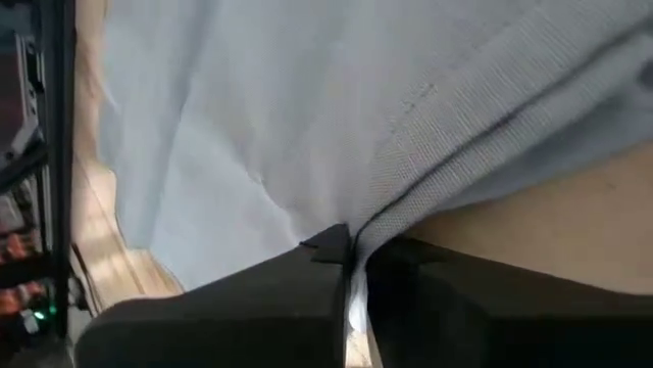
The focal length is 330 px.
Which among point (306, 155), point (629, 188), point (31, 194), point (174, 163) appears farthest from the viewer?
point (31, 194)

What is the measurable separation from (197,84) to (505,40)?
125mm

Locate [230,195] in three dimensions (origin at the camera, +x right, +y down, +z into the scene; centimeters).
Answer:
(-4.4, 0.4, 15.1)

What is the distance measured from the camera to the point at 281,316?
0.034m

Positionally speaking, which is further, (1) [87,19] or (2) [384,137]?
(1) [87,19]

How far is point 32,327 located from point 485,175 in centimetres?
74.7

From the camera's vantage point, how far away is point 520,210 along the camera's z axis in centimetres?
7.3

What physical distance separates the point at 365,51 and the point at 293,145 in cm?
4.2

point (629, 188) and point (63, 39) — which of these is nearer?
point (629, 188)

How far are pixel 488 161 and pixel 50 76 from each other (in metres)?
0.338

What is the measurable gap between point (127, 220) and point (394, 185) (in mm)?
225

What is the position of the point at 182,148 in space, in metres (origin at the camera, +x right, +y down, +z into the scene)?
(-0.074, -0.019, 0.170)

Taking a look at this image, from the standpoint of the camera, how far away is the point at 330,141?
0.105 meters

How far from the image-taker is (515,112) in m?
0.067

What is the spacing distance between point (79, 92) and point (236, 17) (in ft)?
0.785

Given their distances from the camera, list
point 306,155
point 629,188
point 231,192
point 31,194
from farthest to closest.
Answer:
point 31,194 → point 231,192 → point 306,155 → point 629,188

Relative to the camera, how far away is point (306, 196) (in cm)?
11.7

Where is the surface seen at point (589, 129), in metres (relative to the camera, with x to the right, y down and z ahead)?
(0.049, -0.011, 0.061)

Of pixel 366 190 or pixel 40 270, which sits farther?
pixel 40 270

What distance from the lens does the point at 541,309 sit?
0.121 ft

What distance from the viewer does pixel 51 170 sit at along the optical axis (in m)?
0.342

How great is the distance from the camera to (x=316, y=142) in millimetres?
109

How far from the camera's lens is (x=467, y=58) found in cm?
7.2
